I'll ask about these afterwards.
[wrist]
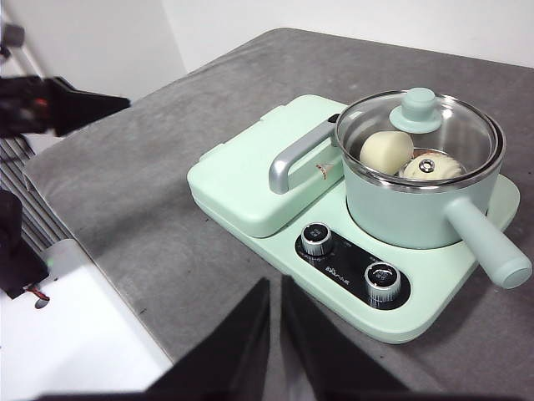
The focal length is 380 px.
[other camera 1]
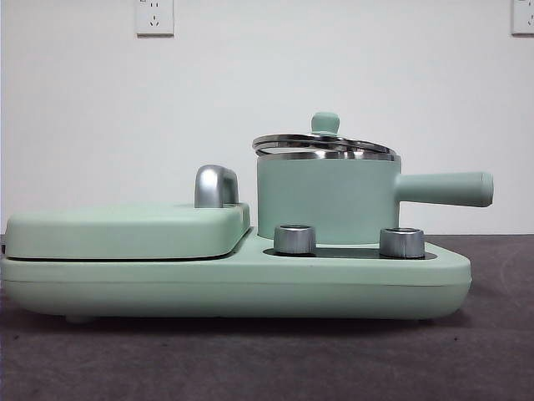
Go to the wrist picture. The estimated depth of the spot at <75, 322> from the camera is 46.8 cm.
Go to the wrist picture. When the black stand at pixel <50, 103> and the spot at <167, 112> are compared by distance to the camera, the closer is the black stand at pixel <50, 103>.
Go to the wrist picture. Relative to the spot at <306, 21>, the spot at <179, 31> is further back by 47.7 cm.
